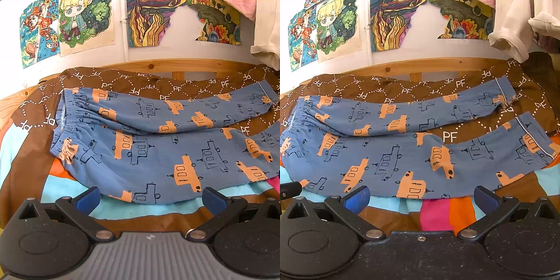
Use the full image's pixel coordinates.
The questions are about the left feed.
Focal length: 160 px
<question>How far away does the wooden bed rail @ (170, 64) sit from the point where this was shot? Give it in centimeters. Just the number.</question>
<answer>58.0</answer>
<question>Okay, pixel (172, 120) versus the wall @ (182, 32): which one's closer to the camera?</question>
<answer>pixel (172, 120)</answer>
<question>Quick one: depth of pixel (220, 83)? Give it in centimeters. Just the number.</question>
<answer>53.3</answer>
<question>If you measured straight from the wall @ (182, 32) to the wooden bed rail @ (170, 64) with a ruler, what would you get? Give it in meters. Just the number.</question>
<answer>0.183</answer>
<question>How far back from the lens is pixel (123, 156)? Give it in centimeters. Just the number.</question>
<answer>33.0</answer>
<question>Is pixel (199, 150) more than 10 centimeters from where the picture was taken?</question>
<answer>Yes</answer>
